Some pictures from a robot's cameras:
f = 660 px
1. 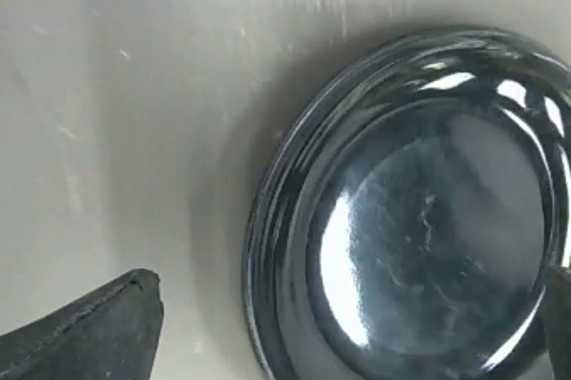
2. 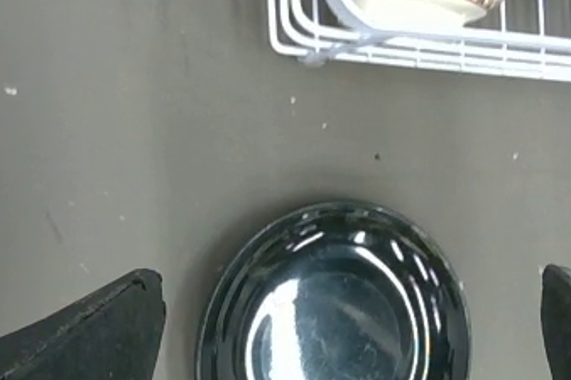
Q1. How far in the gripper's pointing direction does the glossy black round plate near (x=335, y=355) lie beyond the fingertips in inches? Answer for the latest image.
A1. 2.8 inches

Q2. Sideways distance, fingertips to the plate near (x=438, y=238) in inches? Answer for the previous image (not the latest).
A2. 1.2 inches to the right

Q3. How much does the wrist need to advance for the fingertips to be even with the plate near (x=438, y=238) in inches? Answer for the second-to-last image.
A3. 2.3 inches

